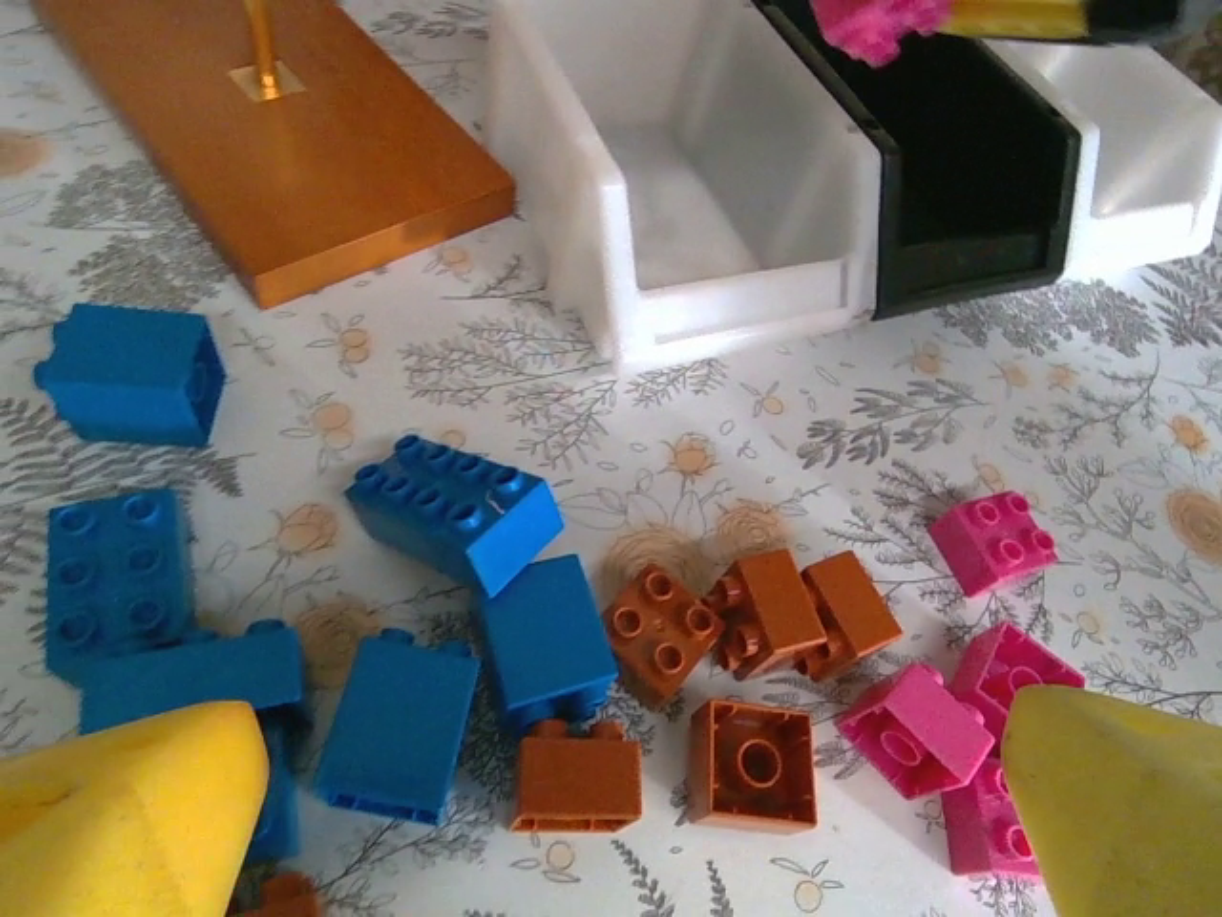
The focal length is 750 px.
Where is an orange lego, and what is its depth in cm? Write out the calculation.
Position in the image: (659, 629)
Edge pixels: (620, 675), (690, 594)
Size in the image = √((690 − 620)² + (675 − 594)²) = 107 px
Actual size ≈ 3.3 cm
Depth = focal length × actual size / size in the image = 750 × 3.3 / 107 = 23.1 cm
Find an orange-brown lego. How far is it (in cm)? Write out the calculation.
Position in the image: (753, 753)
Edge pixels: (750, 829), (756, 705)
Size in the image = √((756 − 750)² + (829 − 705)²) = 124 px
Actual size ≈ 3.3 cm
Depth = focal length × actual size / size in the image = 750 × 3.3 / 124 = 20.0 cm
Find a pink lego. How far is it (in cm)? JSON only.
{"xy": [927, 744], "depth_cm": 21.3}
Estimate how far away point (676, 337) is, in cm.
27.3
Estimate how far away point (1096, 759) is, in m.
0.077
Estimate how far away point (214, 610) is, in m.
0.221
